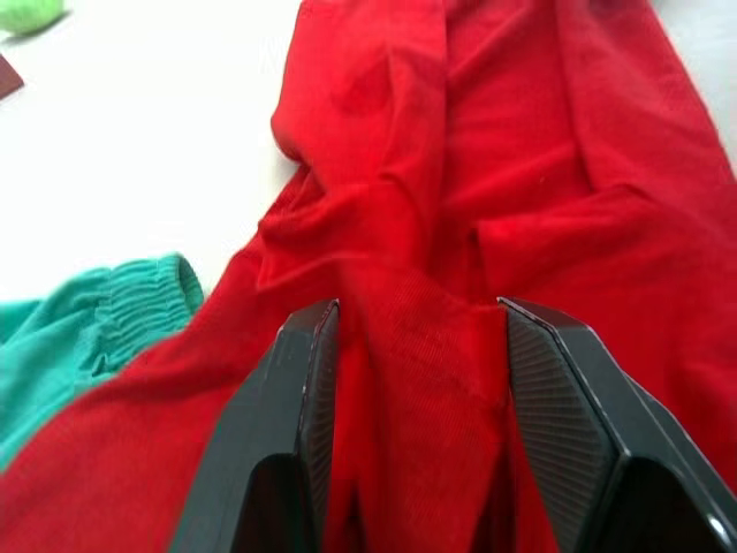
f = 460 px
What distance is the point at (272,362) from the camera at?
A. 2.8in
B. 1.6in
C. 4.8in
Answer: A
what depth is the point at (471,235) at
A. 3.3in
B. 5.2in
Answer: B
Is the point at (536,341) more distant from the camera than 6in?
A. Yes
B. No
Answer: B
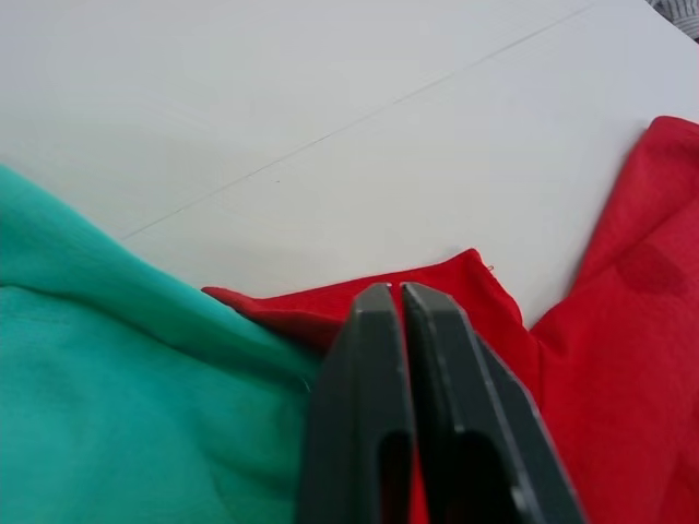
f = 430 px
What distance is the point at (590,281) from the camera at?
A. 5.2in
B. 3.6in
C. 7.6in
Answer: C
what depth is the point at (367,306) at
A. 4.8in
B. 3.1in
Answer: B
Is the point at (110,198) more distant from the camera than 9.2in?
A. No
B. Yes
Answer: A
